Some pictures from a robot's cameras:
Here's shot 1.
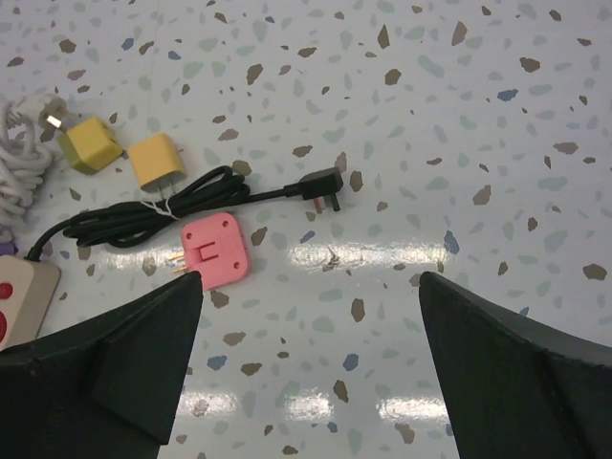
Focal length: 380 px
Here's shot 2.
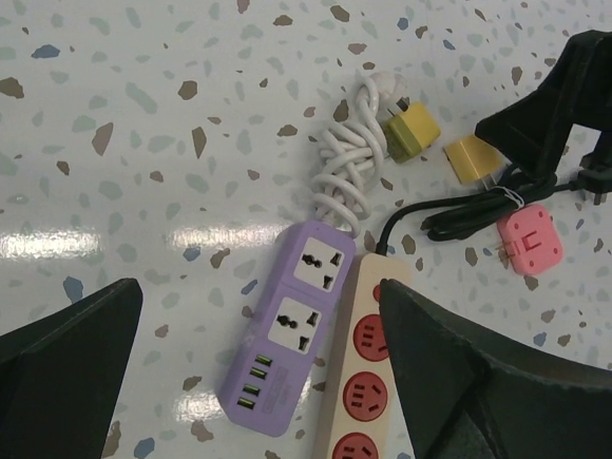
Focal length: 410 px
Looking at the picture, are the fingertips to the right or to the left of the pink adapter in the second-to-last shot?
Right.

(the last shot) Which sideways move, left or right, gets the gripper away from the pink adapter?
Left.

